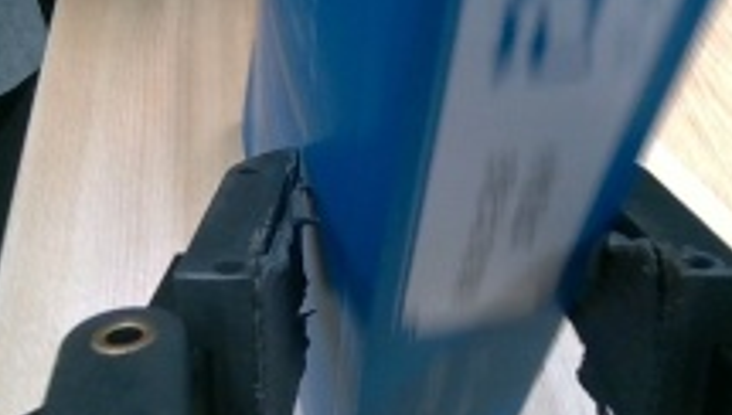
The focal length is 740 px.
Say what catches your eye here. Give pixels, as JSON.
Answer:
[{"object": "book", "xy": [468, 1]}]

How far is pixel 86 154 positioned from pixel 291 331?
203 millimetres

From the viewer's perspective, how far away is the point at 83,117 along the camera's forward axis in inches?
10.85

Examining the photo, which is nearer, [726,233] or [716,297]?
[716,297]

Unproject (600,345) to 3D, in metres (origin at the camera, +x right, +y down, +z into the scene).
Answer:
(0.028, 0.016, 0.089)

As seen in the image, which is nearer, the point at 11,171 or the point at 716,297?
the point at 716,297

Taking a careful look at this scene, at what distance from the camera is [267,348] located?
7.7 cm

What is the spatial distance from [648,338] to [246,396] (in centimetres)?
4.2

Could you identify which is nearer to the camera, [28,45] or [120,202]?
[120,202]

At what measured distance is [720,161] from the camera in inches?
11.34

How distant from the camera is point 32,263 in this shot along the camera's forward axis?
232mm

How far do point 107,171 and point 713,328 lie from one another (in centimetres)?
22.4

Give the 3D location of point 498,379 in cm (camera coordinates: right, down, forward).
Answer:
(1.9, 2.4, 10.8)

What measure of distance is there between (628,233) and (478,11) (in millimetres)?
32

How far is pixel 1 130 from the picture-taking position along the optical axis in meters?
0.353

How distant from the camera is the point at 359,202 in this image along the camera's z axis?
81 mm

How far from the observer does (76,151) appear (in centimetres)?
26.4

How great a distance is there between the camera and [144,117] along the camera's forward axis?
27.8cm
